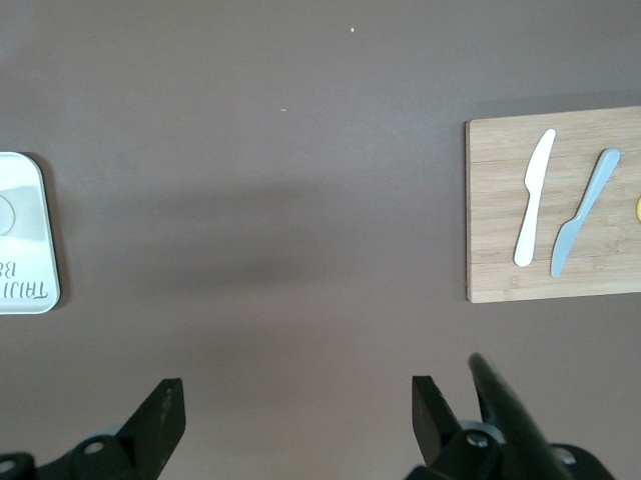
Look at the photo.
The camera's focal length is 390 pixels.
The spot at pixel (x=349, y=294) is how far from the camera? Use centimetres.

Somewhere near 53.4 cm.

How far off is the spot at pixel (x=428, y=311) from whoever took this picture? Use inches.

The spot at pixel (x=428, y=311) sits about 21.1 in away.

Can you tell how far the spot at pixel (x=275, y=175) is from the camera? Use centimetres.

50.5 cm from the camera.

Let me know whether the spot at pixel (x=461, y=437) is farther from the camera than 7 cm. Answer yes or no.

yes

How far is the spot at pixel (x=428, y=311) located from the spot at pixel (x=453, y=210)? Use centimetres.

roughly 14.3 cm

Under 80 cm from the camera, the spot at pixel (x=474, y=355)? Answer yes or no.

yes

